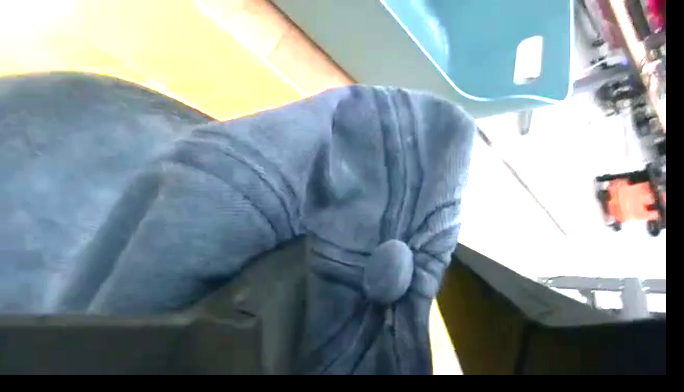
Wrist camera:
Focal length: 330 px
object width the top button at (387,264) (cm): 1.1
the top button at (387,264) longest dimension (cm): 1.6
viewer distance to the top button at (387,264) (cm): 8.4
